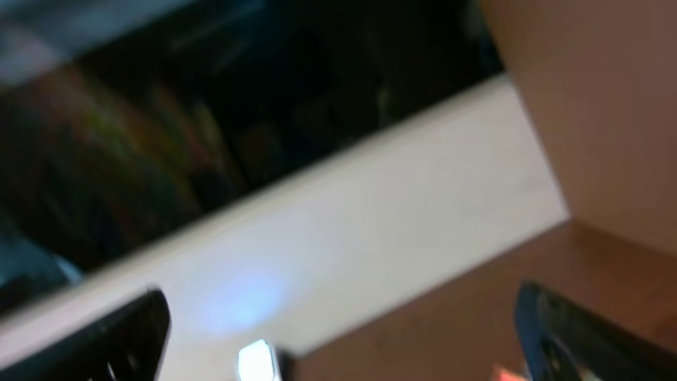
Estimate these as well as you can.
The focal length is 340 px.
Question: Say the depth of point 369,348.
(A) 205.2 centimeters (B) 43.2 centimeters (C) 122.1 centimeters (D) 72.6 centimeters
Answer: D

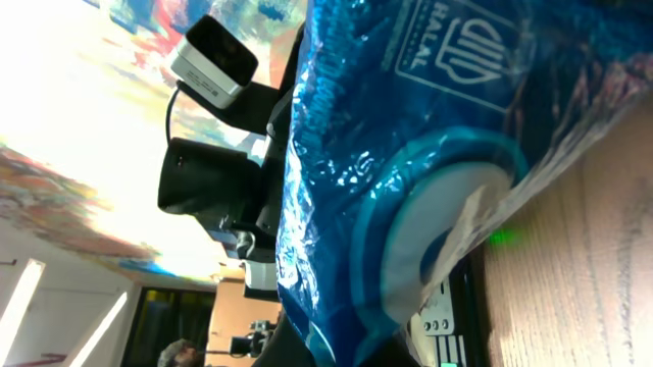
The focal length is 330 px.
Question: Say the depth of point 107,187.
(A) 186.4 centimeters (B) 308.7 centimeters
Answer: A

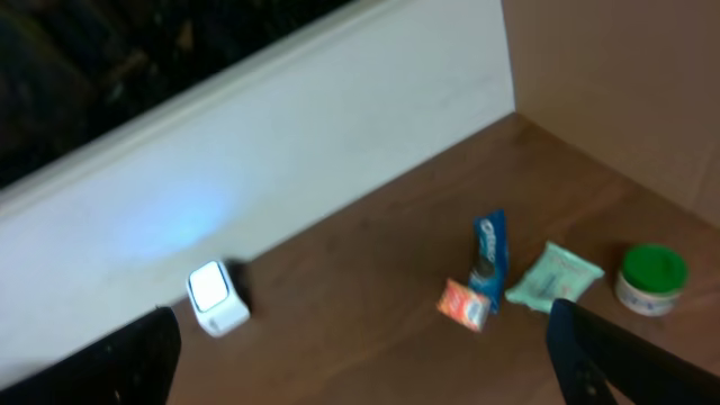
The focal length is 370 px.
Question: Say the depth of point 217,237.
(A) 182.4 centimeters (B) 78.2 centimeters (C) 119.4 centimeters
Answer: B

